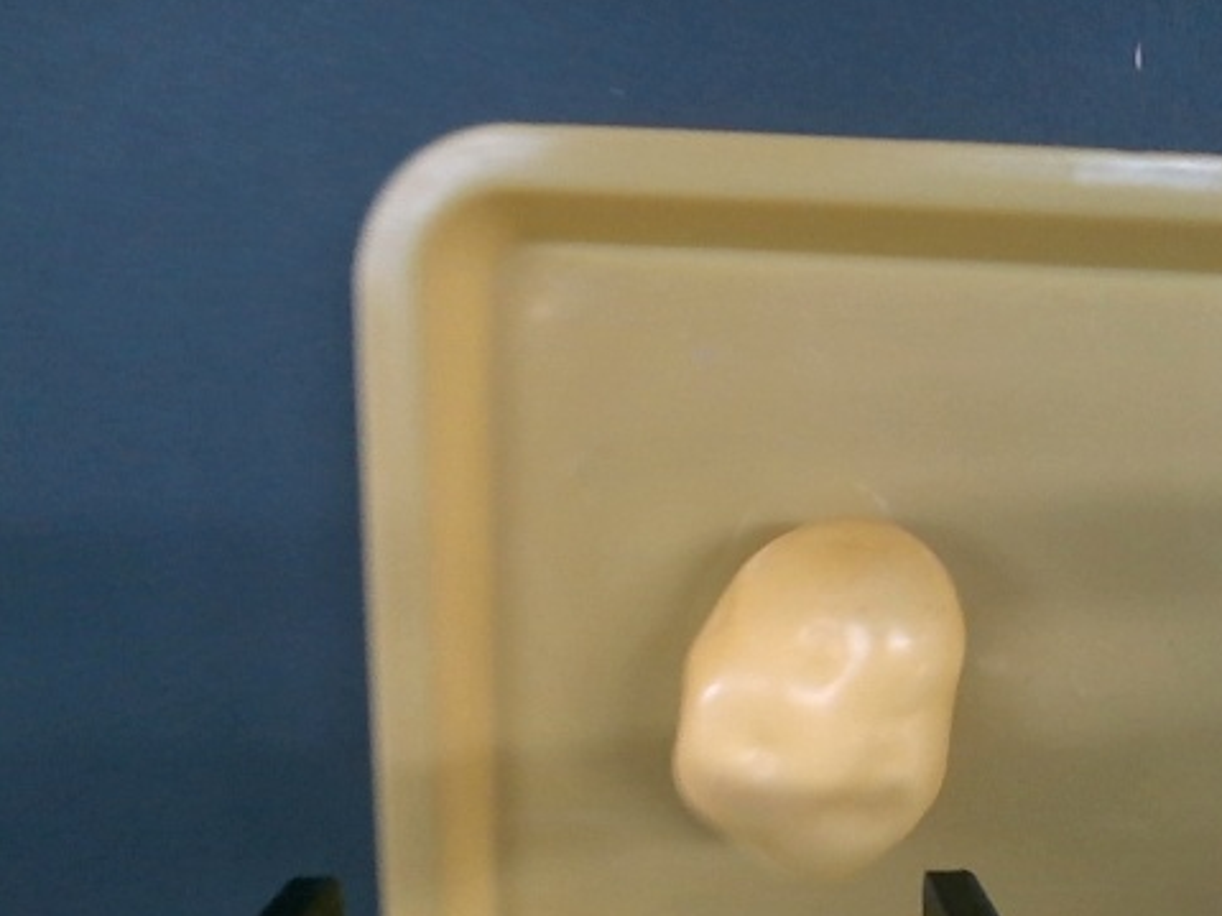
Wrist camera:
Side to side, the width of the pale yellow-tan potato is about 68 millimeters.
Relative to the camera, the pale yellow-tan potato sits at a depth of 239 millimeters.
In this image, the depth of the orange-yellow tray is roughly 250 millimeters.
